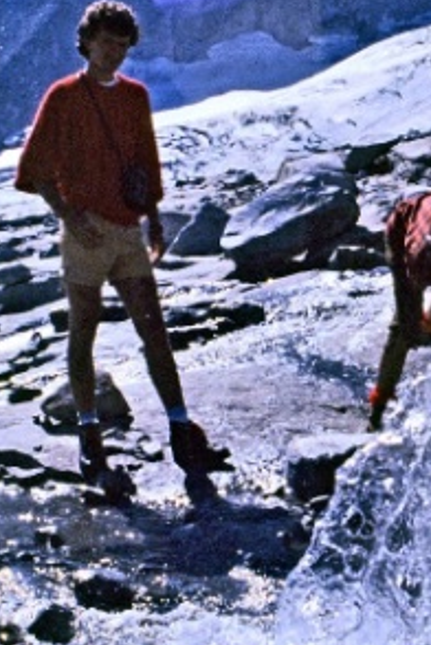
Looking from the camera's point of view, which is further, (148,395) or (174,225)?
(174,225)

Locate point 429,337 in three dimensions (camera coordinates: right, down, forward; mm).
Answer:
(997, 72, 4433)

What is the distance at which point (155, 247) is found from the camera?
479 centimetres

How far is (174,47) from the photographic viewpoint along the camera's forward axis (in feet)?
199

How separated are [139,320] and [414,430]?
5.83 ft

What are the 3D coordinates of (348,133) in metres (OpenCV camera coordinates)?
(4.34, -6.20, 31.00)

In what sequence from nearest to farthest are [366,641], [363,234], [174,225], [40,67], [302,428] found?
[366,641], [302,428], [363,234], [174,225], [40,67]

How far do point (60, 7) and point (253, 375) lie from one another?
62541 millimetres

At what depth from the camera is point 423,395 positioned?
132 inches

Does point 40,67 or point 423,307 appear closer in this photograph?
point 423,307

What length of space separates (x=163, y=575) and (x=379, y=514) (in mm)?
852

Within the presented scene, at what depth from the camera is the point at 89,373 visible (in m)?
4.70

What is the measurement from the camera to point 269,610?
338 cm

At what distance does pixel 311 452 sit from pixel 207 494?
1.63ft

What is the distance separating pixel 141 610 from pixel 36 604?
0.35m

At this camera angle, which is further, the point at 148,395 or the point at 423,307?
the point at 148,395

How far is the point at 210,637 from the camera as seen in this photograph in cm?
324

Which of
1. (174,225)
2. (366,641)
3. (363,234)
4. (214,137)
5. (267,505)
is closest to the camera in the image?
(366,641)

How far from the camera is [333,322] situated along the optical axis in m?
6.89

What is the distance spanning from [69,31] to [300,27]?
50.1ft

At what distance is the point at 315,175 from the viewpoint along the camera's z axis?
32.2 ft

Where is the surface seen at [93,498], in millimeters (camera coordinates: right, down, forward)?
(-523, 762, 4425)

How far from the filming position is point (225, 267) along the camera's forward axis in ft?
30.7
